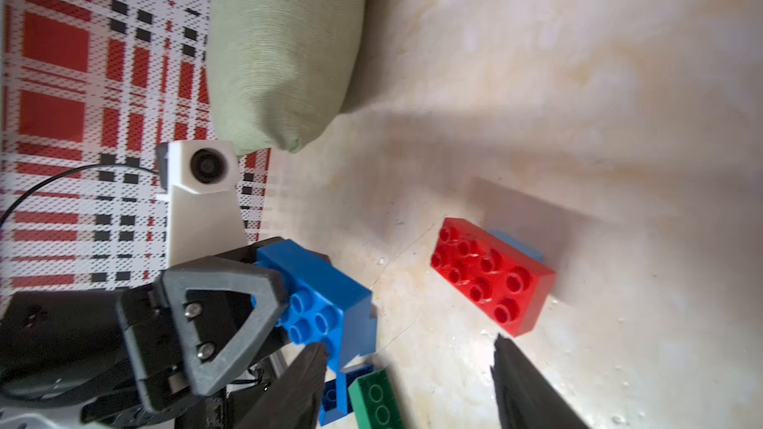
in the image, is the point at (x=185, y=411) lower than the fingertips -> yes
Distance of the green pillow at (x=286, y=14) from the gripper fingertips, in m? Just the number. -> 0.258
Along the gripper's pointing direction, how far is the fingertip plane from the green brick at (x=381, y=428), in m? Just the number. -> 0.068
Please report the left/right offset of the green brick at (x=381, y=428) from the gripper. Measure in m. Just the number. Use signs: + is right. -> -0.021
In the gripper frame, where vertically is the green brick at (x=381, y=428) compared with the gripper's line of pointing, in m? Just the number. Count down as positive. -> +0.171
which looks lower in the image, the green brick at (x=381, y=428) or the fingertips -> the green brick at (x=381, y=428)
